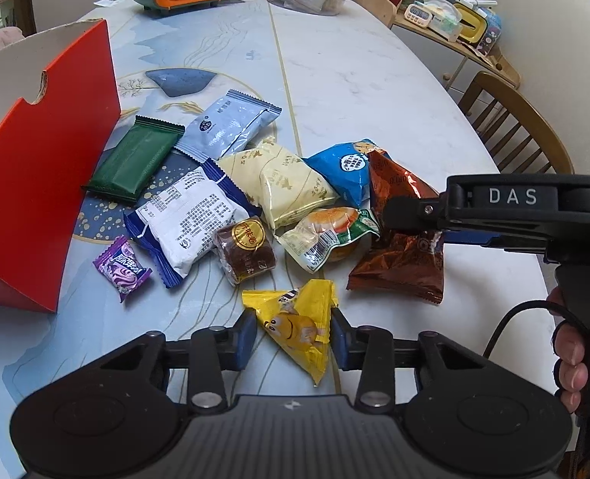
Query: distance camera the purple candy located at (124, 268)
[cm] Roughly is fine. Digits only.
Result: 15
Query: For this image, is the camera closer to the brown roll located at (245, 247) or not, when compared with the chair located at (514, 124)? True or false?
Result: true
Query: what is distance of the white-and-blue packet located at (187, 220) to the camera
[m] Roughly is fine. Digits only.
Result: 0.17
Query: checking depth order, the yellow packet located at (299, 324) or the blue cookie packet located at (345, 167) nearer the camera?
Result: yellow packet
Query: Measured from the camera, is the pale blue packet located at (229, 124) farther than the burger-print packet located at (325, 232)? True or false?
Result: true
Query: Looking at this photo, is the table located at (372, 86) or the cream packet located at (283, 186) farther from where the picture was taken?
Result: table
